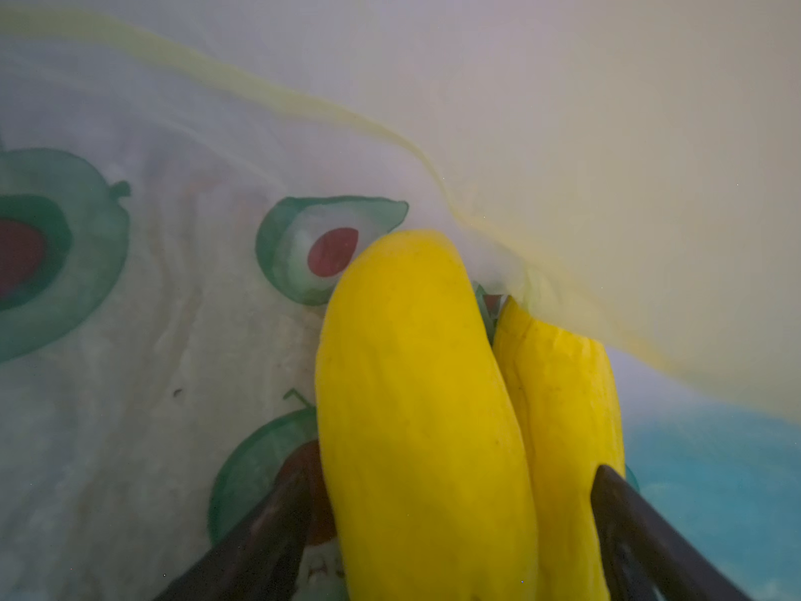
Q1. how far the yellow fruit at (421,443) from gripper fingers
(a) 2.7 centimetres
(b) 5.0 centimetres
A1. (a)

